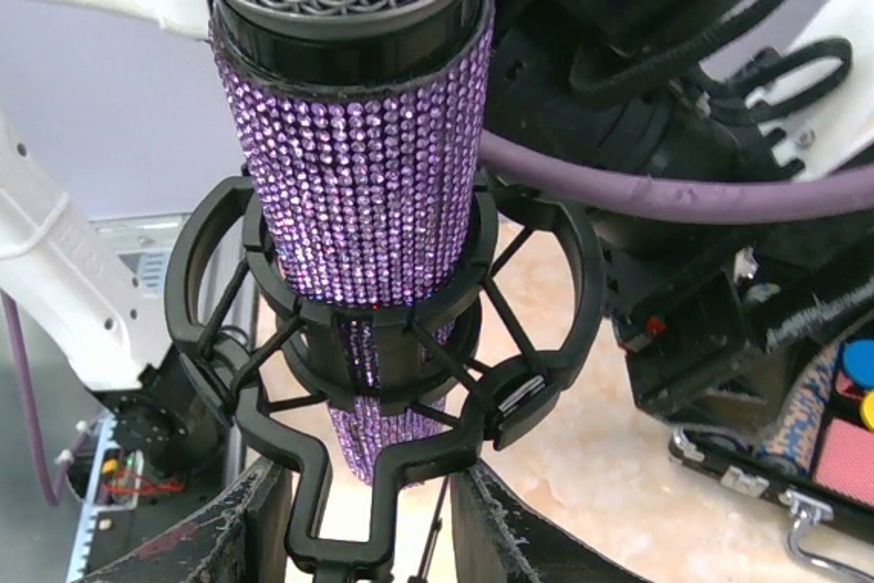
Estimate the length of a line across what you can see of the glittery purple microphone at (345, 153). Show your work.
Real span ≈ 3.5 cm
Opposite edges: (245, 153), (476, 153)
Apparent span = 476 − 245 = 231 px
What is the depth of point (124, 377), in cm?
42.9
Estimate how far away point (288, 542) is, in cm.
11.5
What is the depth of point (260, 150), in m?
0.098
